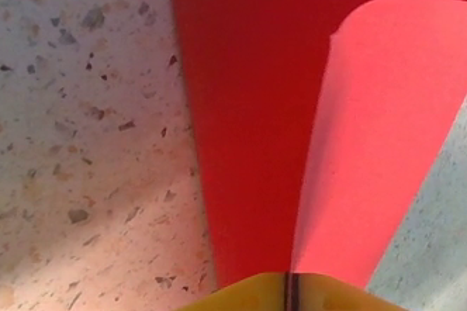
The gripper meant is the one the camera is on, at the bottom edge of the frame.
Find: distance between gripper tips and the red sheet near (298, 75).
Approximately 41 millimetres.
